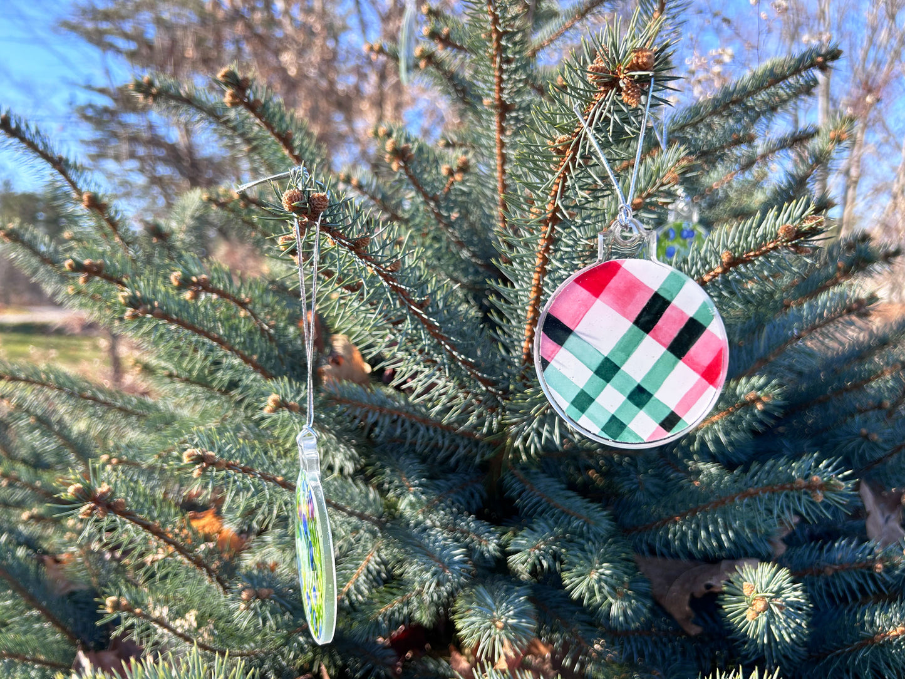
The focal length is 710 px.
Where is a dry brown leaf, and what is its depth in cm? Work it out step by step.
Pixel: (686, 583)
Endpoints: (651, 589), (758, 562)
Size in the image = sqrt((758 - 651)^2 + (589 - 562)^2) = 110 px
Real size: about 5.8 cm
Distance = focal length * real size / size in the image = 710 * 5.8 / 110 = 37.4 cm
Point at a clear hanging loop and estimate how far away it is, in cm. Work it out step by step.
Pixel: (624, 201)
Endpoints: (626, 241), (652, 76)
Size in the image = sqrt((652 - 626)^2 + (241 - 76)^2) = 167 px
Real size: about 6.6 cm
Distance = focal length * real size / size in the image = 710 * 6.6 / 167 = 28.1 cm
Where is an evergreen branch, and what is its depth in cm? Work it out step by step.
Pixel: (551, 228)
Endpoints: (522, 361), (600, 89)
Size in the image = sqrt((600 - 522)^2 + (361 - 89)^2) = 283 px
Real size: about 11.6 cm
Distance = focal length * real size / size in the image = 710 * 11.6 / 283 = 29.1 cm
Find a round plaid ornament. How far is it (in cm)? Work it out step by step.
Pixel: (632, 353)
Endpoints: (545, 308), (717, 396)
Size in the image = sqrt((717 - 545)^2 + (396 - 308)^2) = 193 px
Real size: about 7.9 cm
Distance = focal length * real size / size in the image = 710 * 7.9 / 193 = 29.1 cm
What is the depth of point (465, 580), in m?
0.32
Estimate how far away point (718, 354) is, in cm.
28.8
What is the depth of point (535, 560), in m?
0.34
